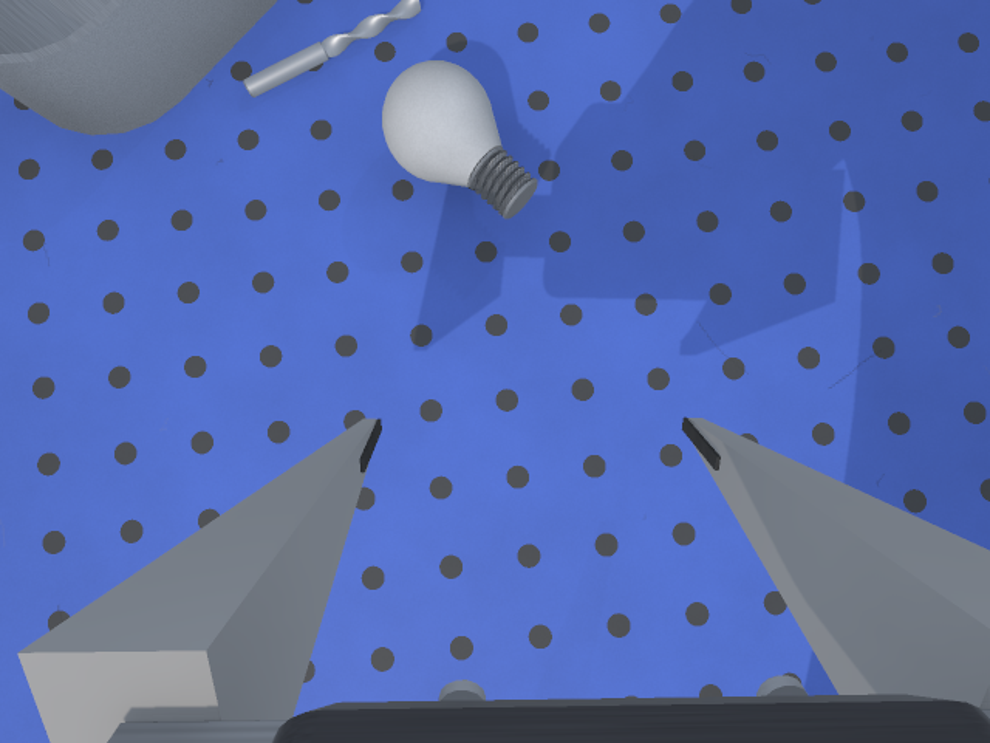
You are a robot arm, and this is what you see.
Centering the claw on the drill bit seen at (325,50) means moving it 0.072 m left and 0.114 m up.
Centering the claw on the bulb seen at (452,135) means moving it 0.024 m left and 0.082 m up.
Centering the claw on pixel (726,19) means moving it 0.078 m right and 0.126 m up.
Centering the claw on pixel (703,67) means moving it 0.069 m right and 0.109 m up.
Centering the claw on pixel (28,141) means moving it 0.184 m left and 0.082 m up.
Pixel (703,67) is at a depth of 0.203 m.
